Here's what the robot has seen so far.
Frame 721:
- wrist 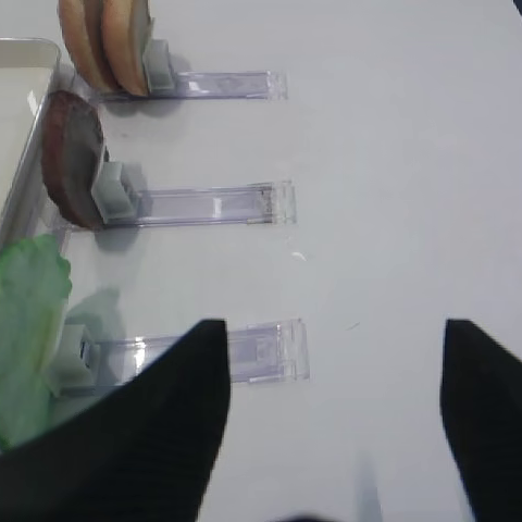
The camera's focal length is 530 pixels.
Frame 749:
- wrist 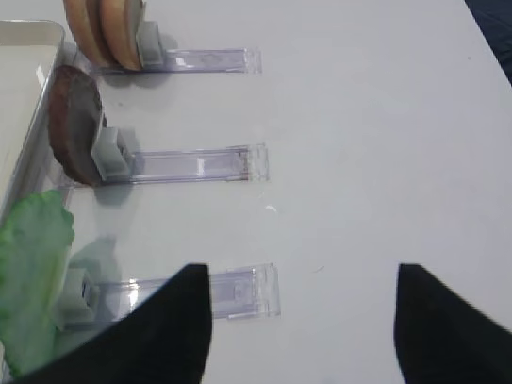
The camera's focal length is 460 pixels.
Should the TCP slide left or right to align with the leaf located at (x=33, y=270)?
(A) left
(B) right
(A) left

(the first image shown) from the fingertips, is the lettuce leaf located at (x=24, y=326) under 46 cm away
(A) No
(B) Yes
(B) Yes

